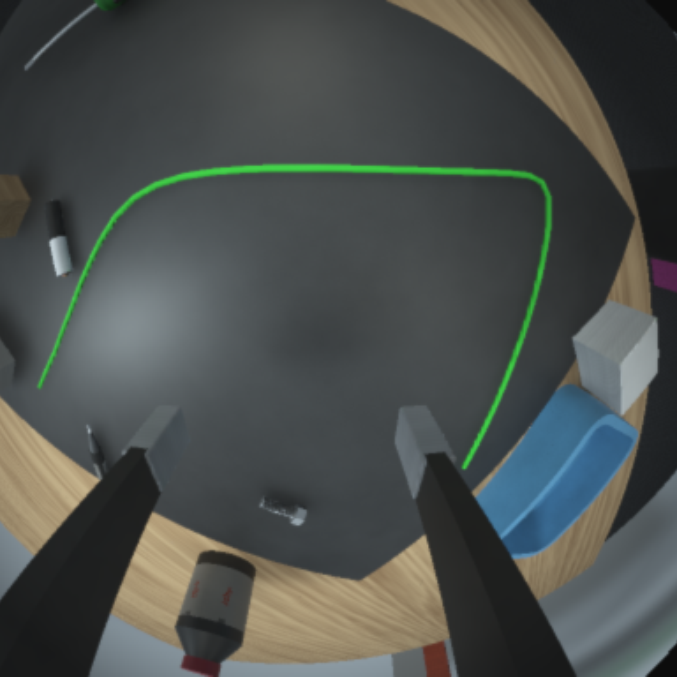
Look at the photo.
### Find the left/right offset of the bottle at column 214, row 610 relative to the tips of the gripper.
Estimate: 2.6in left.

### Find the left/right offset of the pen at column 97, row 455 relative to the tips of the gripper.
Estimate: 5.8in left.

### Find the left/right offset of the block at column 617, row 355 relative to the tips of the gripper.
Estimate: 6.6in right.

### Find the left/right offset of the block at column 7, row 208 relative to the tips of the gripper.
Estimate: 7.0in left.

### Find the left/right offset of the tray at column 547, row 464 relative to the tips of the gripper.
Estimate: 5.9in right.

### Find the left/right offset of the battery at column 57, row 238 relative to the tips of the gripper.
Estimate: 5.2in left.

